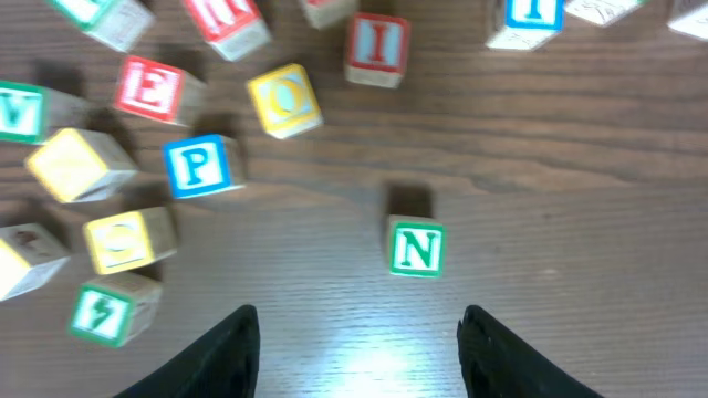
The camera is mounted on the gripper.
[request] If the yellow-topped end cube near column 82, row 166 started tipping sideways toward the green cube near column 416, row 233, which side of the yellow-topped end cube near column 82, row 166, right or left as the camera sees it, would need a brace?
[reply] right
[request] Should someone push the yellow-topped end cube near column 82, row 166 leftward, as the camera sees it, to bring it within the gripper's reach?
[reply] no
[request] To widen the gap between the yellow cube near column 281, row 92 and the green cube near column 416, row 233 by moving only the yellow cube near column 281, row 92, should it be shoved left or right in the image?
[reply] left
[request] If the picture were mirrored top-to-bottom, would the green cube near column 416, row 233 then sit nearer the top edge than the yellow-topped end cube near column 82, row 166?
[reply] yes
